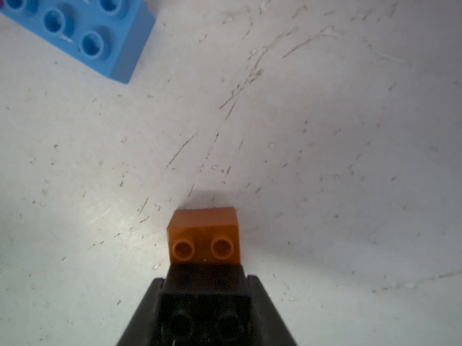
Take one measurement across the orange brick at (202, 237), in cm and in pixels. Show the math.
Actual size ≈ 3.1 cm
Edge pixels: (167, 239), (238, 235)
Size in the image = √((238 - 167)² + (239 - 235)²) = 71 px
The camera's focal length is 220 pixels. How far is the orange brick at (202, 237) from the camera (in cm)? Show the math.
Distance = focal length · actual size / size in the image = 220 · 3.1 / 71 = 9.6 cm
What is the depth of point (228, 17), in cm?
10.0
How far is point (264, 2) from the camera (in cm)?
9.8
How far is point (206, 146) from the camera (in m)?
0.11
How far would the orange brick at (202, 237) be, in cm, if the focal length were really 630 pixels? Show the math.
Distance = focal length · actual size / size in the image = 630 · 3.1 / 71 = 27.5 cm
